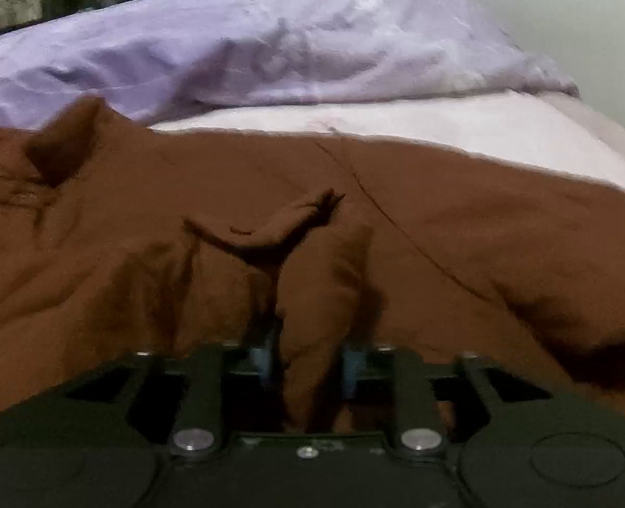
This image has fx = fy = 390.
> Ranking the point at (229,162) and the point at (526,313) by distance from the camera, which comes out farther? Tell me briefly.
Probably the point at (229,162).
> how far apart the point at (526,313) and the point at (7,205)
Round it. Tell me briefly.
~32 cm
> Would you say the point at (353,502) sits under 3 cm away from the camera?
no
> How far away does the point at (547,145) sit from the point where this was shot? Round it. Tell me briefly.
Its depth is about 37 cm.
